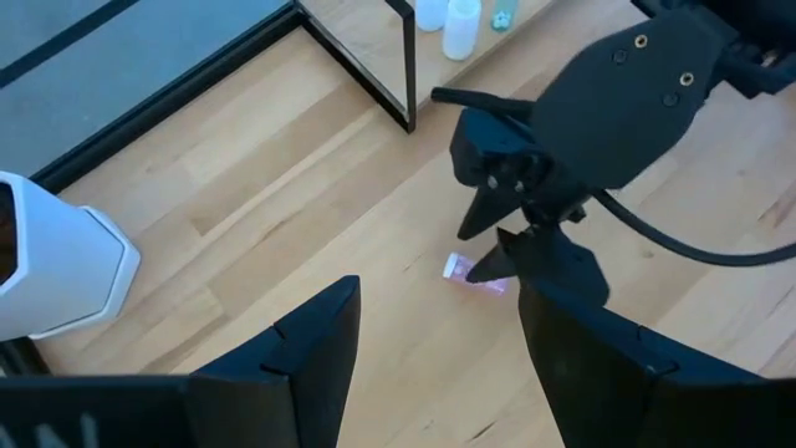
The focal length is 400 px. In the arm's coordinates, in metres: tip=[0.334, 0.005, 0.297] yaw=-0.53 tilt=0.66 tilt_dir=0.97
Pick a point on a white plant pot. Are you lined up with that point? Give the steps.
White plant pot: at (65, 290)
Spot straight below the gripper: (397, 339)
Error right in the image ≈ -0.280 m
Error up in the image ≈ 0.037 m
Image right, in the arm's axes = (cos(yaw), sin(yaw)) = (cos(-0.53), sin(-0.53)) = (0.863, -0.506)
Image up, in the arm's axes = (-sin(yaw), cos(yaw)) = (0.506, 0.863)
Move = error right * image right + error up * image up = -0.280 * (0.863, -0.506) + 0.037 * (0.506, 0.863) = (-0.223, 0.174) m
Goal = tip + move = (0.334, 0.005) + (-0.223, 0.174) = (0.111, 0.179) m
Length of the move = sqrt((-0.223)^2 + 0.174^2) = 0.283 m
Lined up (within 0.02 m)? 0.283 >= 0.02, so no
